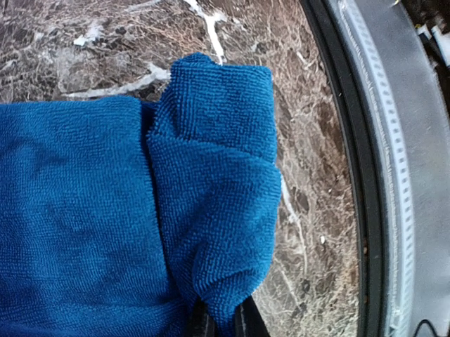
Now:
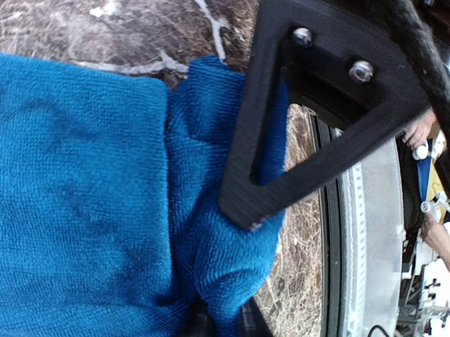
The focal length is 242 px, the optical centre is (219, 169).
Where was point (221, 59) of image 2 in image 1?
[219, 56]
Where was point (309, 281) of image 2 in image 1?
[341, 279]
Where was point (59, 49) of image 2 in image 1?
[50, 86]
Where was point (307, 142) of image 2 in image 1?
[334, 128]
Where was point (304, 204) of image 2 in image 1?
[333, 198]
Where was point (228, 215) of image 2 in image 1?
moved
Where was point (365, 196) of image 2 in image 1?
[412, 178]
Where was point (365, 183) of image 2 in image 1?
[411, 164]
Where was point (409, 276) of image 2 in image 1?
out of view
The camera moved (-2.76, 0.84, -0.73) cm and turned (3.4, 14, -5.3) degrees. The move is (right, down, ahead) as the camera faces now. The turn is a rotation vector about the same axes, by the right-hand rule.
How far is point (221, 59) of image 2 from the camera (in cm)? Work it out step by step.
In image 1: (219, 56)
Lens distortion: too large to triangulate
Depth by eye ~ 13.8 cm
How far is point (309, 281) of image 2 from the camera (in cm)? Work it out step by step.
In image 1: (341, 279)
Lens distortion: too large to triangulate
Depth by eye ~ 16.9 cm
